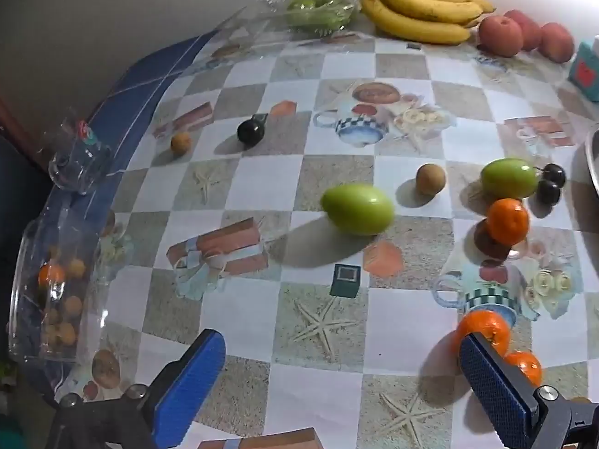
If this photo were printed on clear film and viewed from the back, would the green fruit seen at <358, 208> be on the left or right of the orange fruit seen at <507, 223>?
Right

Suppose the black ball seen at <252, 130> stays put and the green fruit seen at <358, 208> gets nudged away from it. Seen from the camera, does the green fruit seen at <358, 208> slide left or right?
Right

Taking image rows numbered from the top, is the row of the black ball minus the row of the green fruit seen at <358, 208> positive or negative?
Negative

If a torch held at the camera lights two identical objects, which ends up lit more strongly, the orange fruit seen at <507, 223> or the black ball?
The orange fruit

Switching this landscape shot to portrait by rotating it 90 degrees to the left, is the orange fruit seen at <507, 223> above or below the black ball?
Above

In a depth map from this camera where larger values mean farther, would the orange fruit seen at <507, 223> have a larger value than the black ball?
No

